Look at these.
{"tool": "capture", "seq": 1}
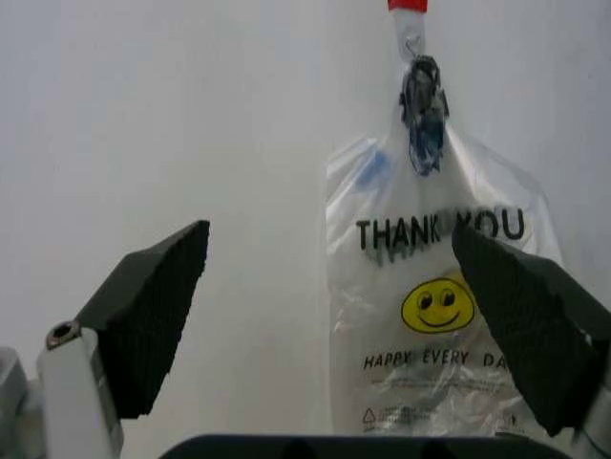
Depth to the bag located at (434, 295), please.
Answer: The distance from the camera to the bag located at (434, 295) comes out to 43.9 cm.
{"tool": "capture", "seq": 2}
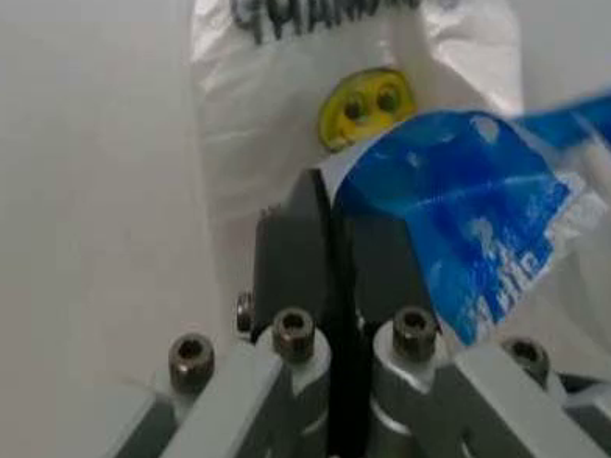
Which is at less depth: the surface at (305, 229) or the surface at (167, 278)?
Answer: In this photo, of the surface at (305, 229) and the surface at (167, 278), the one closer to the camera is the surface at (305, 229).
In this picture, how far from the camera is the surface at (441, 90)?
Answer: From the lens, the surface at (441, 90) is about 40.9 cm away.
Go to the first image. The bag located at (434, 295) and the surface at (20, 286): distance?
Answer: distance from the bag located at (434, 295) to the surface at (20, 286) is roughly 54.2 cm
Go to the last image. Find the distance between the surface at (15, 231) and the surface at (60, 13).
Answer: The distance of the surface at (15, 231) from the surface at (60, 13) is about 13.4 cm.
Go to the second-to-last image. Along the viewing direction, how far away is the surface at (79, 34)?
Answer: The distance between the lens and the surface at (79, 34) is 36.9 cm.
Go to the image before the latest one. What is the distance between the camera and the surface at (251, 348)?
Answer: The camera sees the surface at (251, 348) at a depth of 42.9 cm.
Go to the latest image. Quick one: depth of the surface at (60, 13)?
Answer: The range from the camera to the surface at (60, 13) is 37.3 cm.
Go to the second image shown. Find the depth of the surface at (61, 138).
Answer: The estimated depth of the surface at (61, 138) from the camera is 39.0 cm.
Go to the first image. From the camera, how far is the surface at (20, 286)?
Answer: In camera coordinates, the surface at (20, 286) has a depth of 37.9 cm.
